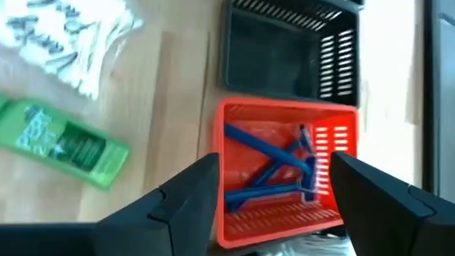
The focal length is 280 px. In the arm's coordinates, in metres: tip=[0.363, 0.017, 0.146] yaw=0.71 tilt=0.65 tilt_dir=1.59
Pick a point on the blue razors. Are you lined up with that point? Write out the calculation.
Blue razors: at (276, 163)
Going straight down, the gripper lands at: (191, 161)
Offset right in the image ≈ 0.087 m
Offset up in the image ≈ -0.003 m
Image right, in the arm's axes = (cos(yaw), sin(yaw)) = (cos(0.71), sin(0.71)) = (0.758, 0.652)
Image up, in the arm's axes = (-sin(yaw), cos(yaw)) = (-0.652, 0.758)
Move = offset right × image right + offset up × image up = 0.087 × (0.758, 0.652) + (-0.003) × (-0.652, 0.758) = (0.068, 0.054) m
Goal = tip + move = (0.363, 0.017) + (0.068, 0.054) = (0.431, 0.071) m
Distance to move = √(0.068² + 0.054²) = 0.087 m
Lined up (within 0.02 m)? 0.087 ≥ 0.02, so no
